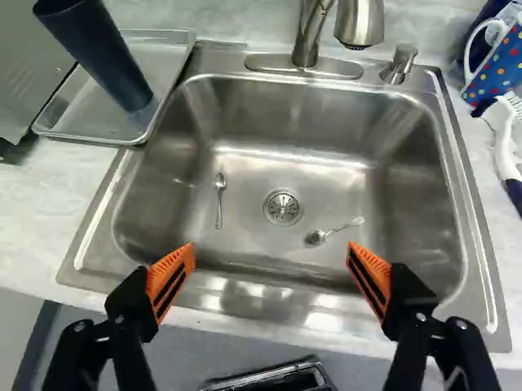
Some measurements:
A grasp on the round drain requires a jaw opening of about 97 millimeters.
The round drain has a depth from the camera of 543 millimeters.
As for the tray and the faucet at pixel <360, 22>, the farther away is the tray.
